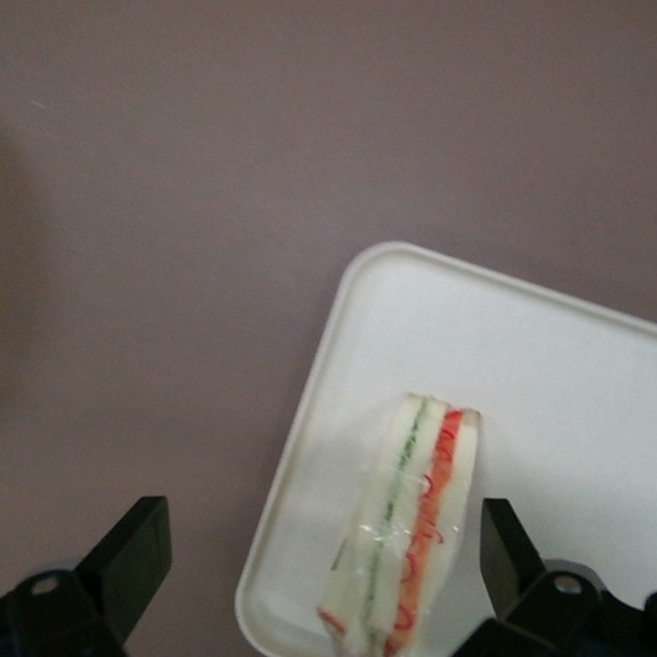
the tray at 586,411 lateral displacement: 14.2 cm to the right
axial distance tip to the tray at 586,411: 14.9 cm
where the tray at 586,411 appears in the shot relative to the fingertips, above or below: Above
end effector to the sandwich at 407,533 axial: 9.2 cm
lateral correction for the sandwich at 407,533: Right
